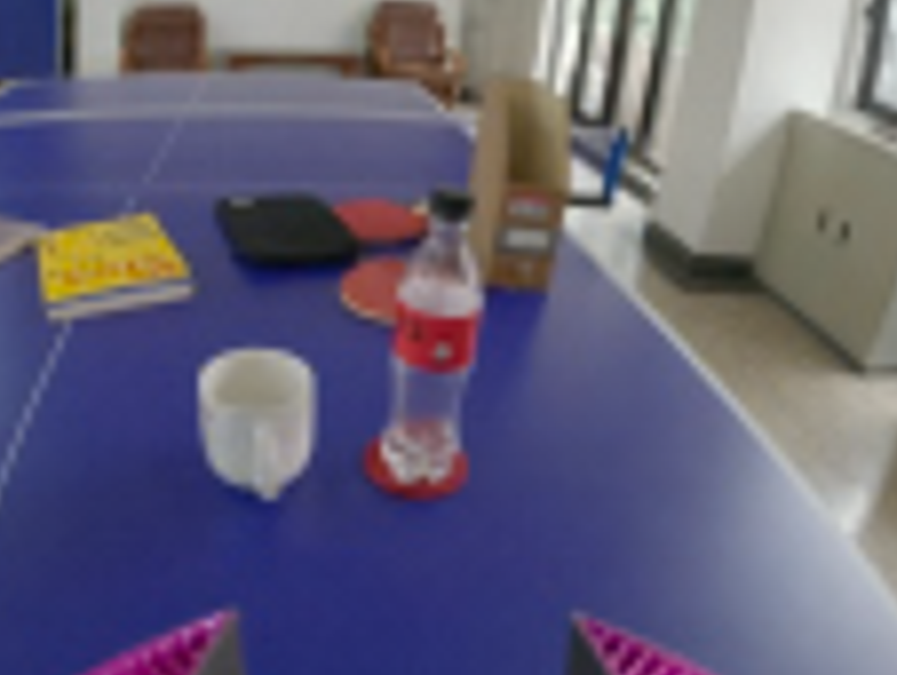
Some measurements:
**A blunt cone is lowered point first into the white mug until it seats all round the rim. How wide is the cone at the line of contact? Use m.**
0.085

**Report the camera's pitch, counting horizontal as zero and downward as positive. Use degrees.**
28

